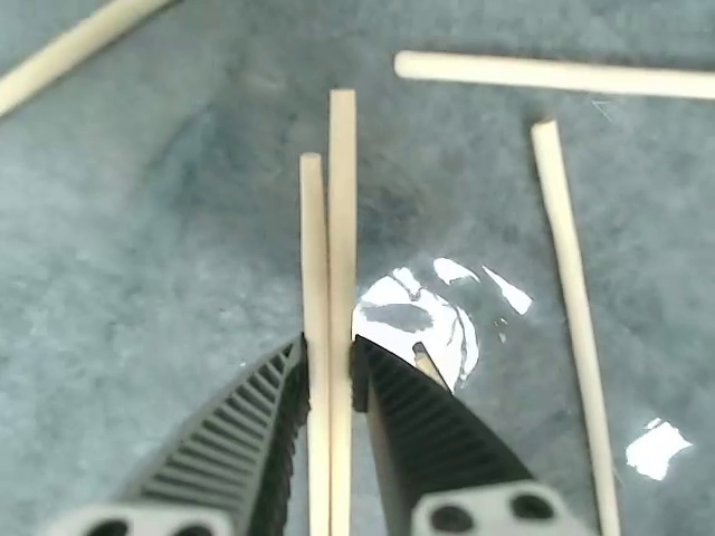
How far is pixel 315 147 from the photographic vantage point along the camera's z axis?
12.8 centimetres

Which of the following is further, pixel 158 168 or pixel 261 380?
pixel 158 168

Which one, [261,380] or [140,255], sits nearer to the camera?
[261,380]

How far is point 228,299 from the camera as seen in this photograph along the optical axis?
14.6 centimetres

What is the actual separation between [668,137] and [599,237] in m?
0.029

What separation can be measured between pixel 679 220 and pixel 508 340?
56 millimetres

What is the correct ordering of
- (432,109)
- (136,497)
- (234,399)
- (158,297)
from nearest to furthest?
(136,497) < (234,399) < (432,109) < (158,297)

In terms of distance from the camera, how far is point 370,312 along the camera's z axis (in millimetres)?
147

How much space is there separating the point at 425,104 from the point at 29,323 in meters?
0.129

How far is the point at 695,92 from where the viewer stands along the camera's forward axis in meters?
0.122

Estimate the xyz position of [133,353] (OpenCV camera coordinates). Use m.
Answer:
(-0.067, 0.025, 0.153)

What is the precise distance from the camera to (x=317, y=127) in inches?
4.97

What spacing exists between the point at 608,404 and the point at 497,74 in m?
0.108

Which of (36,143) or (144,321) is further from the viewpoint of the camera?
(144,321)

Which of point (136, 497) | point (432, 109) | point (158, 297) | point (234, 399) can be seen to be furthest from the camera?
point (158, 297)

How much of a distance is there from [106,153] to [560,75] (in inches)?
4.47

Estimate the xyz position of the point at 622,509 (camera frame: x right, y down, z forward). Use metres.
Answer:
(0.094, 0.085, 0.178)

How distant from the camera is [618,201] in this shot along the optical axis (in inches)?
5.29

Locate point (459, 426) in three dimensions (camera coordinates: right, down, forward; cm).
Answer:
(1.9, 2.9, 9.5)

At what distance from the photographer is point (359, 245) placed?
13.9 centimetres

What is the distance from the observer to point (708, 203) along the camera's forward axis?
0.134 meters

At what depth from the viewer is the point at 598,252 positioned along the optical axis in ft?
0.459
